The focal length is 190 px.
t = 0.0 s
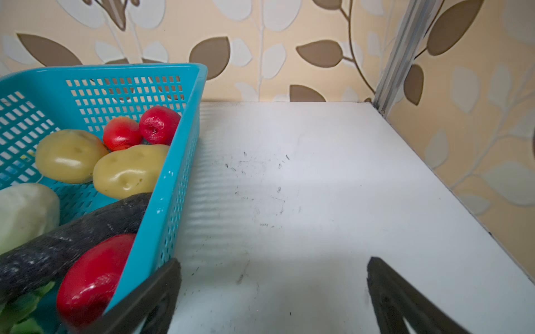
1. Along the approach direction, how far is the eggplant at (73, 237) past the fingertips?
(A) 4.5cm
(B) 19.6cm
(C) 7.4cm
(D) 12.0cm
A
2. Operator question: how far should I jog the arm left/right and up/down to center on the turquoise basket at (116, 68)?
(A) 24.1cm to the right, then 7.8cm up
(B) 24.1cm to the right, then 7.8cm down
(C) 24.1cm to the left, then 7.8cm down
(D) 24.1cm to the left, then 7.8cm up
D
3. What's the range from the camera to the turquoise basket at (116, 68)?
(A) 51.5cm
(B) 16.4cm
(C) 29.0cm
C
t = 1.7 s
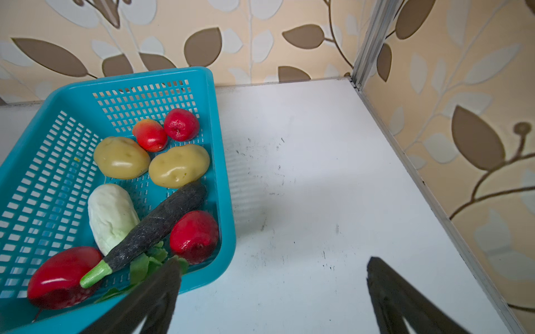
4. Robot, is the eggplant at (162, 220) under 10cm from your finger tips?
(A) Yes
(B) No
B
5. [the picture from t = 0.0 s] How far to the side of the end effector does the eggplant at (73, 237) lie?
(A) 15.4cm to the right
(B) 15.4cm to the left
B
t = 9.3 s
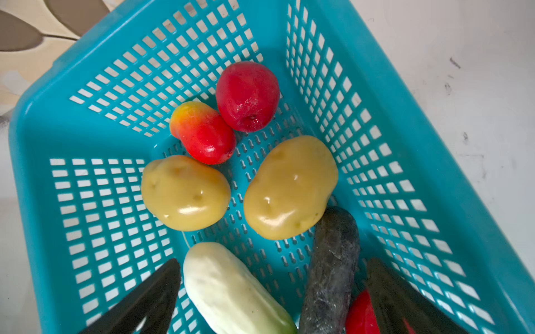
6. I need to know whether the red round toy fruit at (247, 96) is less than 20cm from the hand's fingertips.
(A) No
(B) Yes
B
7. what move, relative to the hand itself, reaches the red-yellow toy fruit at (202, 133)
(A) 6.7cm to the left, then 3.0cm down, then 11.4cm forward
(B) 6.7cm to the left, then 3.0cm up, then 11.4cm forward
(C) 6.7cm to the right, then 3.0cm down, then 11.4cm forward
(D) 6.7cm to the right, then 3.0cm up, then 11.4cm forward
B
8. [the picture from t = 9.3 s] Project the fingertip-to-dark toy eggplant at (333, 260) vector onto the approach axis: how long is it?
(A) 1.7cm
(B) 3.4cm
B
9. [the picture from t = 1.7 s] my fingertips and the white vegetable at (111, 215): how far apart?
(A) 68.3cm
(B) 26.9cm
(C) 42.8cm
B
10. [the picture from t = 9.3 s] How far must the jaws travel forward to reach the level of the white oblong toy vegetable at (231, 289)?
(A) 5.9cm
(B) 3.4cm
B
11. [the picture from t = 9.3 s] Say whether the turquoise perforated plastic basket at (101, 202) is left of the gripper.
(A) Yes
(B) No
A
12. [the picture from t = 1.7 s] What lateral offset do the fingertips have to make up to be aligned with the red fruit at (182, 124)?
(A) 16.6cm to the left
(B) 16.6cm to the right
A
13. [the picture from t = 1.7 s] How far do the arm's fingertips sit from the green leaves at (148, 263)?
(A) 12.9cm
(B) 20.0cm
B
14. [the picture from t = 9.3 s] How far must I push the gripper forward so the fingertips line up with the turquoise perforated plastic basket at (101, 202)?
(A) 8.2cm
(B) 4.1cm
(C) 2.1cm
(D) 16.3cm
A
